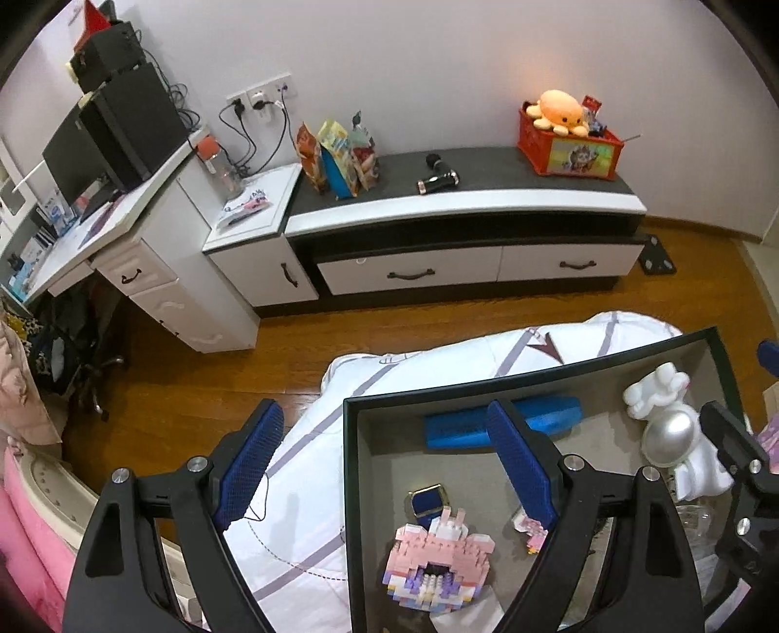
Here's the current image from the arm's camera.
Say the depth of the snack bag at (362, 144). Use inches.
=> 30 inches
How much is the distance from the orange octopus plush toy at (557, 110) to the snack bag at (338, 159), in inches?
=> 26 inches
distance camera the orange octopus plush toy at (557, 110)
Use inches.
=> 24 inches
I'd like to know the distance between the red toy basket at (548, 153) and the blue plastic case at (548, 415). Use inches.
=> 35 inches
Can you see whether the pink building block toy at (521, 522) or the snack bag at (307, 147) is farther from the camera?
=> The snack bag
